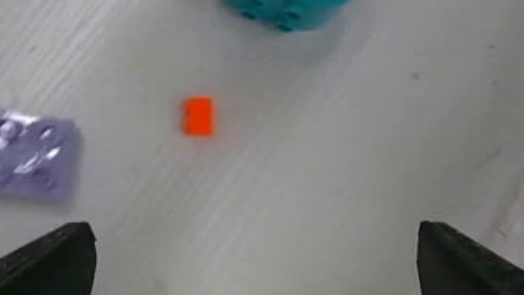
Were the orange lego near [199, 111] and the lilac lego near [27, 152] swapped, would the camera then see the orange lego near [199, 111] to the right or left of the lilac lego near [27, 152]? left
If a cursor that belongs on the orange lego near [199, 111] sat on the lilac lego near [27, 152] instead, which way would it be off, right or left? left
